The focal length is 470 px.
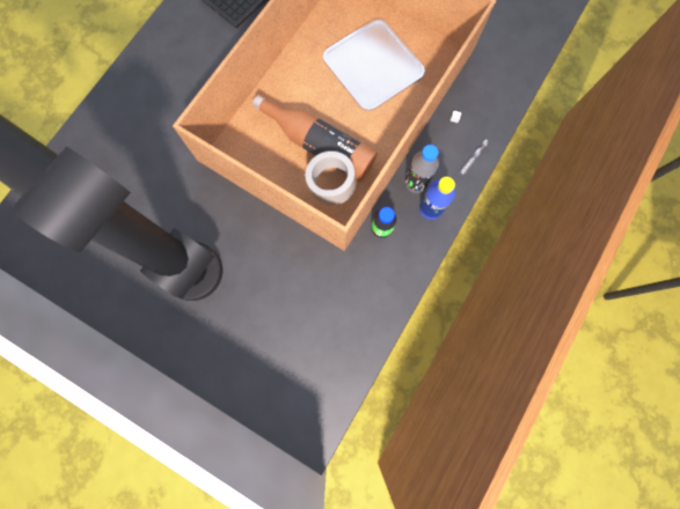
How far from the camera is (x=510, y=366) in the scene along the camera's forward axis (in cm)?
94.0

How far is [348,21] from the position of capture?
1164 mm

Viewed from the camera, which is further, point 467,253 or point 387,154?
point 467,253

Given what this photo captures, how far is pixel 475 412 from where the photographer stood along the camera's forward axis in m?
0.982

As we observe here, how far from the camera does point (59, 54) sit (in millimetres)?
1914

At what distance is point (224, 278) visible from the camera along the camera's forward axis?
1.034 metres

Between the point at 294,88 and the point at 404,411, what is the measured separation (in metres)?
1.130

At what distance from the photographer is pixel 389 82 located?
112.8 cm

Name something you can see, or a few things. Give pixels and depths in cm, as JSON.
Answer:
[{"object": "bottle", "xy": [384, 222], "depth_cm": 96.8}]

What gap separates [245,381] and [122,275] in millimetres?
354

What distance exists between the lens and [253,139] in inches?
43.21

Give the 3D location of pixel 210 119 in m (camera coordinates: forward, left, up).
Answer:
(1.022, 0.281, 0.293)

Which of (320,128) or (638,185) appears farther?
(320,128)

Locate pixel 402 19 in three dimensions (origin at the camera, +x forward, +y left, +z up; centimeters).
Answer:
(116.7, -15.6, 58.8)

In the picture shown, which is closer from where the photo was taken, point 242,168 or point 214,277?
point 242,168

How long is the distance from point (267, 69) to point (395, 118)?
33.0 cm

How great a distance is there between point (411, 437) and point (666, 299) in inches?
44.51

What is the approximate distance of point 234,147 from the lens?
109.3 centimetres
